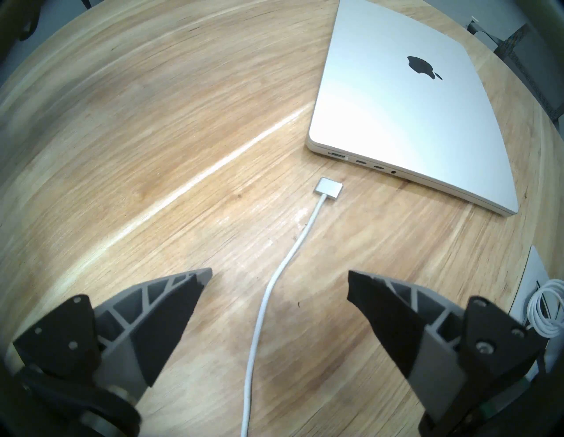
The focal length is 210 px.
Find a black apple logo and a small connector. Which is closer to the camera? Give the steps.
Black apple logo: at (420, 65), depth ~ 20.9 cm
Small connector: at (327, 187), depth ~ 15.8 cm
Depths: 15.8 < 20.9
Closer to the camera: small connector
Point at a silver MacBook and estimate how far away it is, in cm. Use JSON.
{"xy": [404, 108], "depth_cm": 18.0}
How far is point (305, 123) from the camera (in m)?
0.183
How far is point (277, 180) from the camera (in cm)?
16.3
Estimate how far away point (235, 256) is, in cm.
14.2
